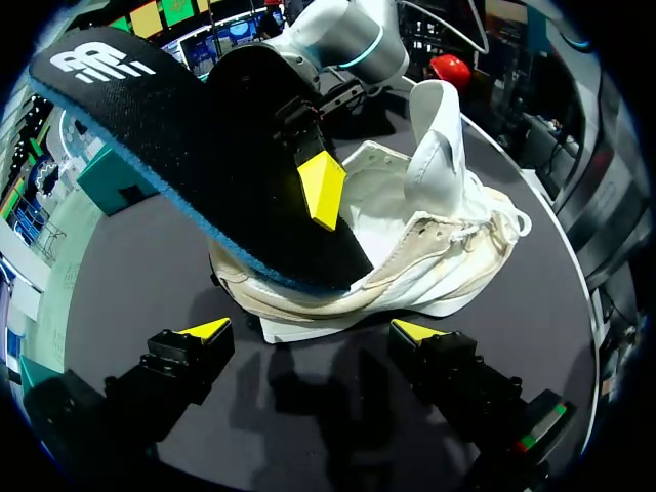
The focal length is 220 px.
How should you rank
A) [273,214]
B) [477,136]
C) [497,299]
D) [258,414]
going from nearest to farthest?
[273,214] → [258,414] → [497,299] → [477,136]

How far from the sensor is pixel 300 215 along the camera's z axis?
0.108 meters

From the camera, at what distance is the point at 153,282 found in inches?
8.91

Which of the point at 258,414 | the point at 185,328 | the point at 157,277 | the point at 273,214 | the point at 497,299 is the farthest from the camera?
the point at 157,277

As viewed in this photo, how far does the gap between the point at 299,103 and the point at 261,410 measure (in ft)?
0.840

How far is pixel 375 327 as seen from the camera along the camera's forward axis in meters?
0.175

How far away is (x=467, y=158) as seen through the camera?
11.31 inches

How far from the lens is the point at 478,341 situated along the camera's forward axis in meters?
0.149

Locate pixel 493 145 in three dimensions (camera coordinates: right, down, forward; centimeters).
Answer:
(37.0, -21.2, 31.4)

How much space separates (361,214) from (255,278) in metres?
0.092

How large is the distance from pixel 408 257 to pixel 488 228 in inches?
3.77

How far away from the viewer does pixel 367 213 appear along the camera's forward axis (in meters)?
0.161

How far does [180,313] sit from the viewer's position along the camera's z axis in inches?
7.88

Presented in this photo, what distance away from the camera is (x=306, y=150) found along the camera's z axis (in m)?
0.126

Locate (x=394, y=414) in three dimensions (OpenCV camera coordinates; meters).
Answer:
(0.061, 0.141, 0.130)

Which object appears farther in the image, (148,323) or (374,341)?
(148,323)

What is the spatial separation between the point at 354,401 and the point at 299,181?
170mm

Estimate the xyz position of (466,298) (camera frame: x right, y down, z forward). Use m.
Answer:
(0.131, 0.049, 0.157)

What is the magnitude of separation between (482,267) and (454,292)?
0.033 metres

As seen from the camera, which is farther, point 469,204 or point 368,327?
point 368,327

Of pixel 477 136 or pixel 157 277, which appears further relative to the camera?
pixel 477 136

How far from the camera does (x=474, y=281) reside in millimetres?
141
